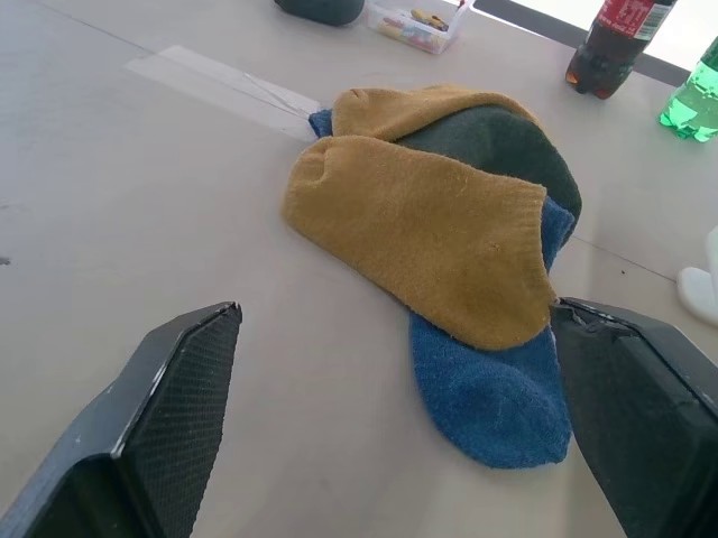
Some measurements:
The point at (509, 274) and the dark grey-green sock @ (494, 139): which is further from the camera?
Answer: The dark grey-green sock @ (494, 139)
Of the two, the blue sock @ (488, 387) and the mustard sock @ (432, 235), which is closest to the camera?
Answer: The blue sock
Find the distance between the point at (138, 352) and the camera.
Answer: 7.2cm
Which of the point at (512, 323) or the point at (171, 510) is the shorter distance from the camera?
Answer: The point at (171, 510)
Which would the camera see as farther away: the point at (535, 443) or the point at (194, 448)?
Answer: The point at (535, 443)
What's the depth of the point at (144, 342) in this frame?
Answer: 7.5cm
